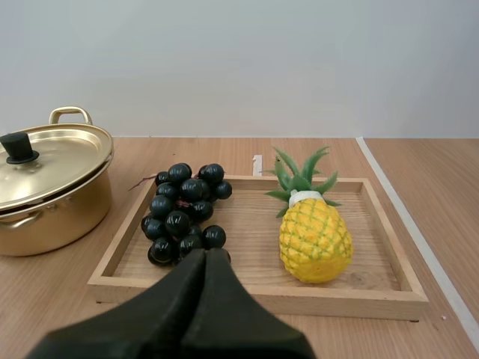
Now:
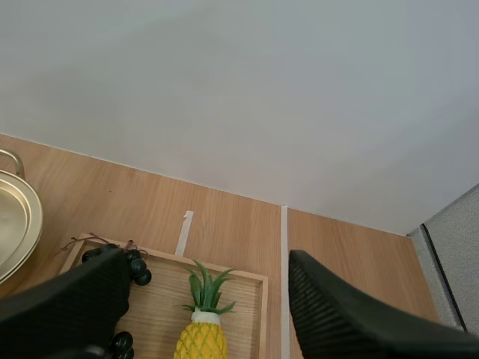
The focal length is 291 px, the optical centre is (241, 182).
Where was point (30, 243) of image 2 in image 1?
[102, 158]
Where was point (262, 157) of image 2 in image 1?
[318, 76]
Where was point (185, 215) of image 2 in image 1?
[253, 158]
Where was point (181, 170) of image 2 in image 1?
[239, 123]
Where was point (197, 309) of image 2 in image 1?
[293, 192]
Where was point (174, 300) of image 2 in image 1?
[264, 215]
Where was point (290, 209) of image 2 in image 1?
[366, 138]
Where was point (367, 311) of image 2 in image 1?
on the gripper
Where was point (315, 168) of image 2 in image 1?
[379, 71]
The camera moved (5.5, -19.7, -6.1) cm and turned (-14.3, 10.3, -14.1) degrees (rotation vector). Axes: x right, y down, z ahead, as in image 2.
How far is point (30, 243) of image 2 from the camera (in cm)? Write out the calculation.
Match in image 1: (102, 158)
Lens distortion: small
Without the rotation = (102, 158) rotated by (14.3, -10.3, 14.1) degrees = (40, 27)
Disparity in y = 27 - 243 = -216 px
Pixels from centre = 27 - 182 = -155 px
Depth = (focal length * move down - pixels from centre * move ahead) / disparity = (291 * (-19.7) - (-155) * (-6.1)) / (-216) = (-5732.7 - 945.5) / (-216) = -6678.2 / (-216) = 30.9 cm
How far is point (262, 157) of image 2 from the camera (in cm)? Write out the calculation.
Match in image 1: (318, 76)
Lens distortion: small
Without the rotation = (318, 76) rotated by (14.3, -10.3, 14.1) degrees = (305, 9)
Disparity in y = 9 - 157 = -148 px
Pixels from centre = 9 - 182 = -173 px
Depth = (focal length * move down - pixels from centre * move ahead) / disparity = (291 * (-19.7) - (-173) * (-6.1)) / (-148) = (-5732.7 - 1055.3) / (-148) = -6788 / (-148) = 45.9 cm
